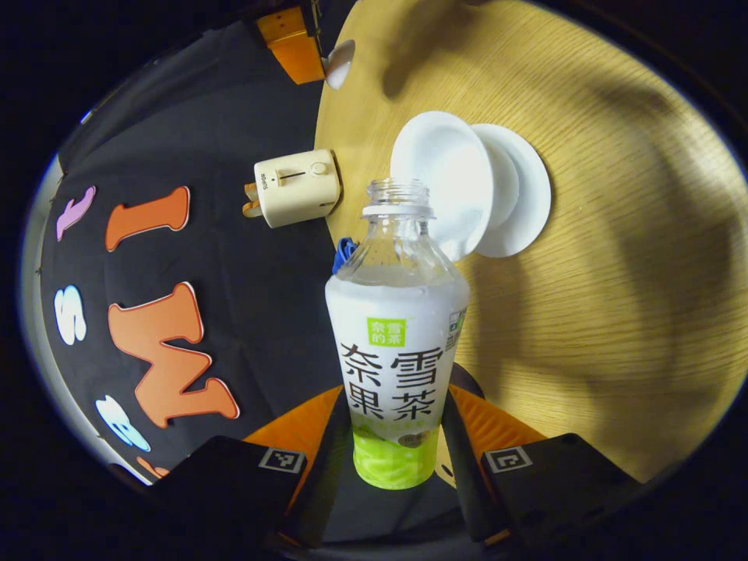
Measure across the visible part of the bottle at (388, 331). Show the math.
Actual size: about 5.1 cm
Edges: (331, 320), (456, 345)
Size in pixels = sqrt((456 - 331)^2 + (345 - 320)^2) = 127 px
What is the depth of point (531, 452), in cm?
5.8
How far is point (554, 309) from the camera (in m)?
0.157
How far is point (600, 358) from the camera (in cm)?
12.5
